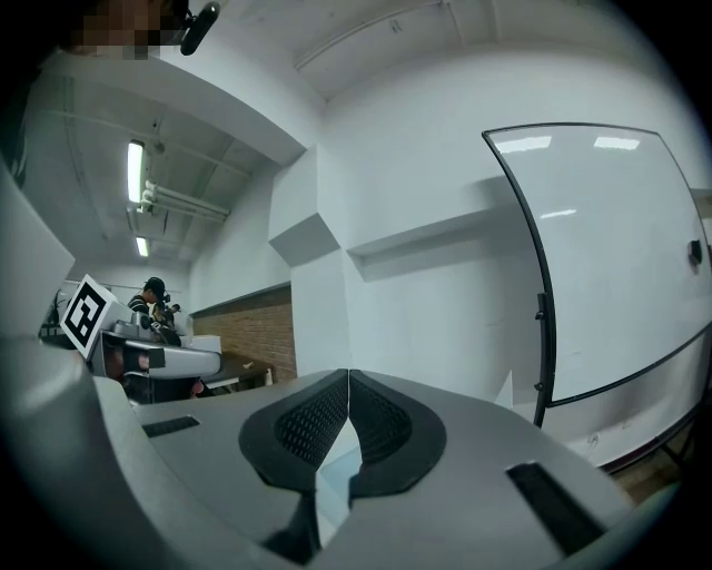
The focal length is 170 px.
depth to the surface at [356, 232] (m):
0.79
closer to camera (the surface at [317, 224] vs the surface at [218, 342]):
surface at [317, 224]
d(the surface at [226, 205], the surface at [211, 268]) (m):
1.04
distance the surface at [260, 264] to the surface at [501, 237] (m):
1.61
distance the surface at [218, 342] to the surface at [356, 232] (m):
1.77
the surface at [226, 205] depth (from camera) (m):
2.13
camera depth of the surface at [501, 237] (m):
0.58
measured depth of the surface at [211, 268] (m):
2.20
